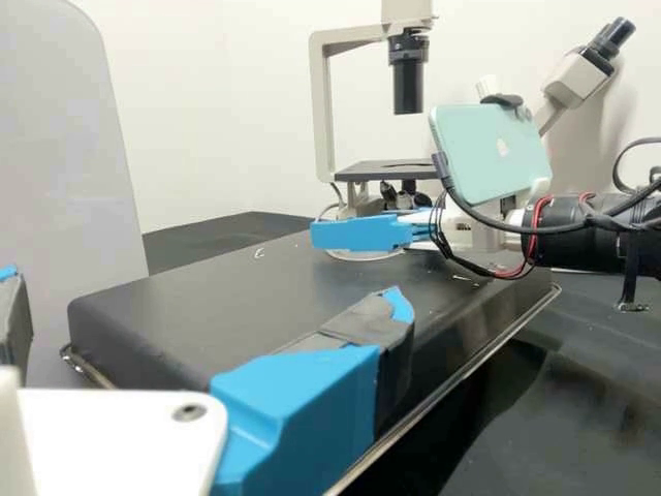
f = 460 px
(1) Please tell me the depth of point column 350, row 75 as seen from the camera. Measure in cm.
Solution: 96.1 centimeters
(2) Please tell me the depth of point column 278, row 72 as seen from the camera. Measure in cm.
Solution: 112.7 centimeters
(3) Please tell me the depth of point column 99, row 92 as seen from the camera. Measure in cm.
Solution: 39.7 centimeters
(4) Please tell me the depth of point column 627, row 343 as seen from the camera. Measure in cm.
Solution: 42.6 centimeters
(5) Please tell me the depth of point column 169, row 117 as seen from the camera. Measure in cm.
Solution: 113.3 centimeters
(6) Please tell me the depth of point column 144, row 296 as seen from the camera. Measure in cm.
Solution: 36.8 centimeters
